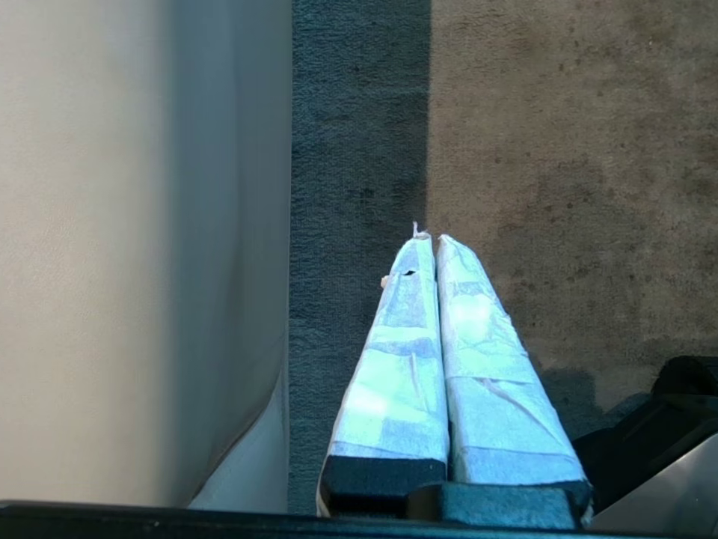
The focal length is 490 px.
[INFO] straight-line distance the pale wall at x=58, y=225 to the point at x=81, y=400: 0.06 meters
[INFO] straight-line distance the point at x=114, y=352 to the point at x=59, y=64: 0.10 meters
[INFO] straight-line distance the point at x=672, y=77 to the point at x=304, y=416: 0.60 meters
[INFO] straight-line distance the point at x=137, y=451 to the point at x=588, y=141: 0.56 meters
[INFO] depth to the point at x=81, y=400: 0.18 meters
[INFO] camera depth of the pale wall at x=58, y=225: 0.17 meters
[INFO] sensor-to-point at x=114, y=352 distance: 0.18 meters
